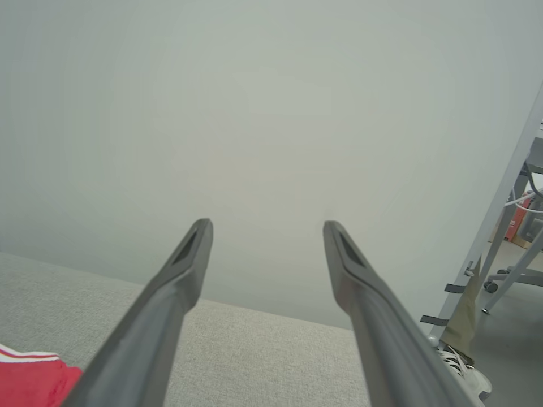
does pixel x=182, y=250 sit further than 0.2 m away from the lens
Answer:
no
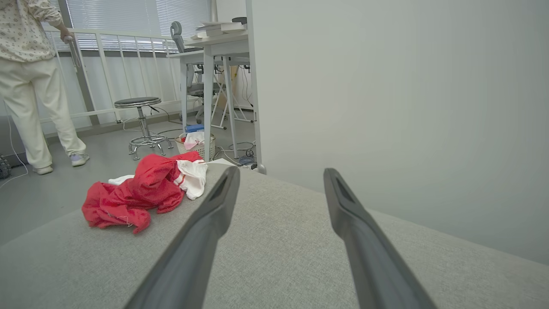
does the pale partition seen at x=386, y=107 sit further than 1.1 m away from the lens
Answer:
no
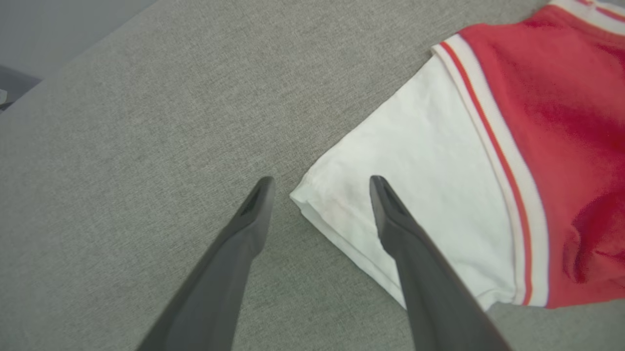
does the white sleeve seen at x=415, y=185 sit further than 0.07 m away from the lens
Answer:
yes
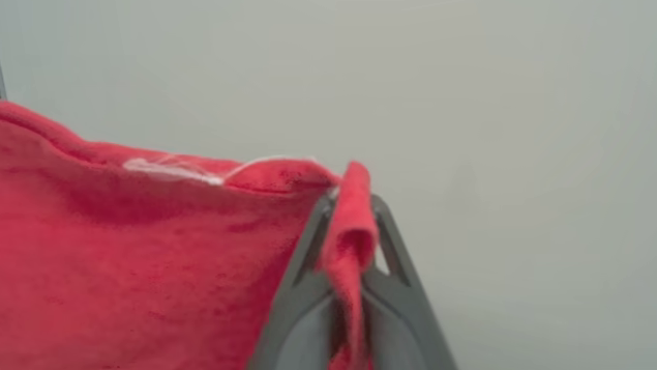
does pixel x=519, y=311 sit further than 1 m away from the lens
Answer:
no
